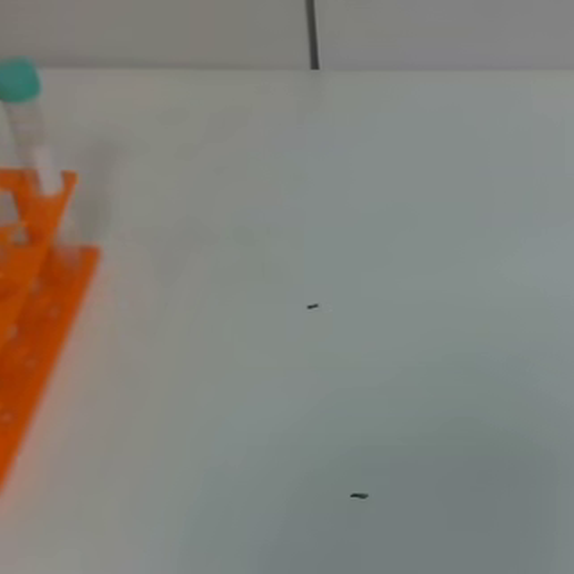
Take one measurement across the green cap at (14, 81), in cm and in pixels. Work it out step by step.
True span ~ 2.0 cm
Endpoints: (9, 59), (19, 100)
Span in pixels = sqrt((19 - 9)**2 + (100 - 59)**2) = 42 px
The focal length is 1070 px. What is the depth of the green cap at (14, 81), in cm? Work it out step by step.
Distance from the camera = focal length * true span / span in pixels = 1070 * 2.0 / 42 = 51.0 cm
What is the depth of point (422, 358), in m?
0.521
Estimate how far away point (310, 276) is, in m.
0.565
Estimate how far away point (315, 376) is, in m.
0.517
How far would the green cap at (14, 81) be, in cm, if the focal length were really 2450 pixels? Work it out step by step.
Distance from the camera = focal length * true span / span in pixels = 2450 * 2.0 / 42 = 116.7 cm
